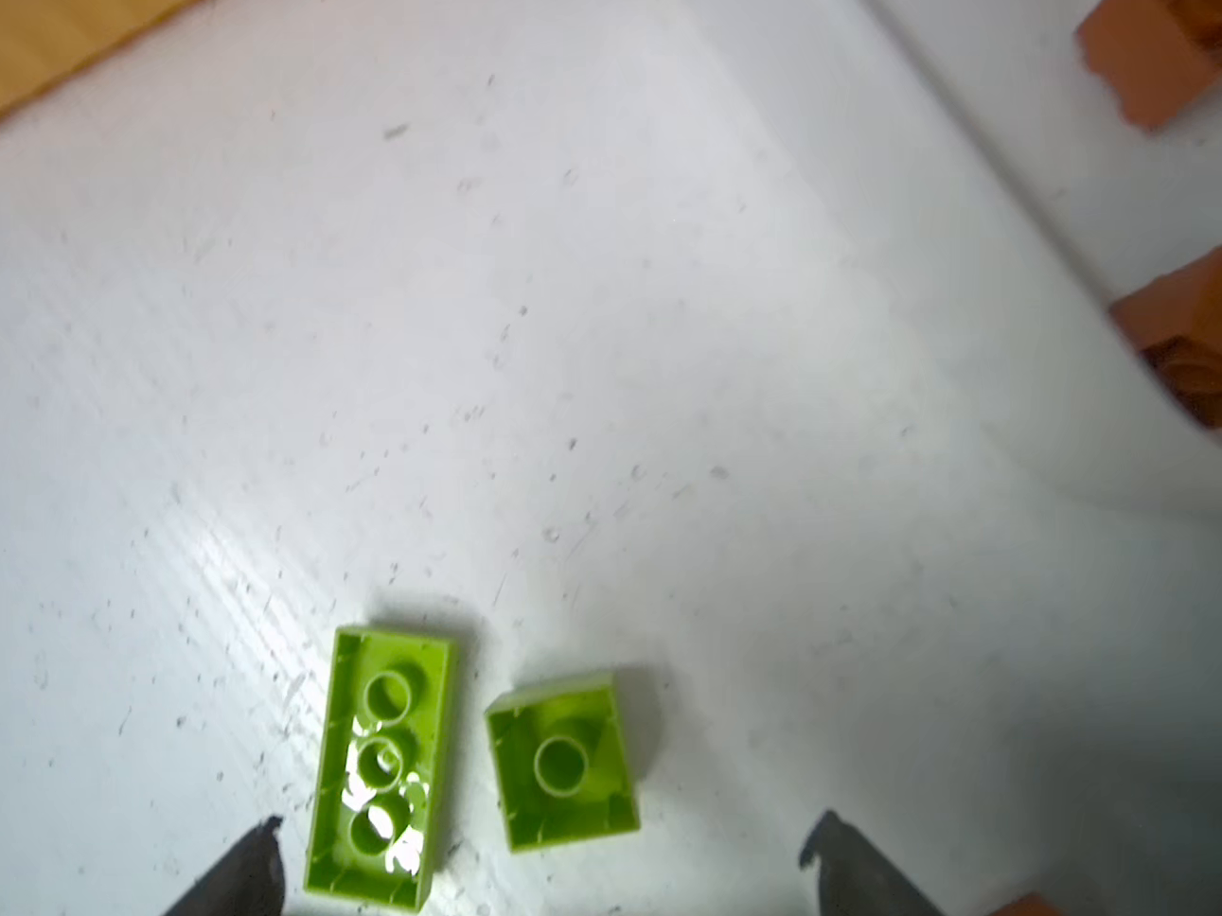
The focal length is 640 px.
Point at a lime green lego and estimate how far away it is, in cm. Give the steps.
Pixel: (552, 729)
Opposite edges: (497, 775), (625, 751)
Apparent size = sqrt((625 - 497)^2 + (775 - 751)^2) = 130 px
Physical size ≈ 3.1 cm
Depth = focal length * physical size / apparent size = 640 * 3.1 / 130 = 15.3 cm
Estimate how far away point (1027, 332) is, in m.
0.115
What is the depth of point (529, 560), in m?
0.179
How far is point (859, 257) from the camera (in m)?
0.174
